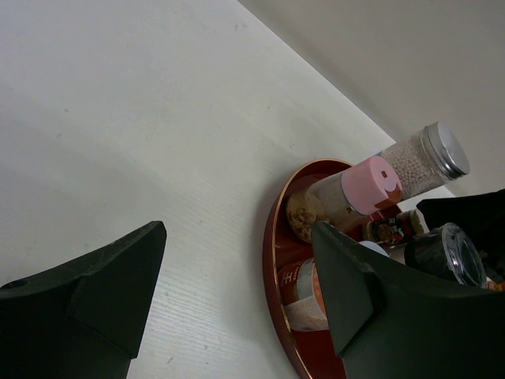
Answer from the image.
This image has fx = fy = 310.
1. Does reaching the pink cap mean moving the hand left or right?
right
2. Should the TCP slide left or right to align with the red tray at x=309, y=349?
right
3. Project the fingertip-to-pink cap vector onto the approach axis: how long is it?
roughly 9.3 cm
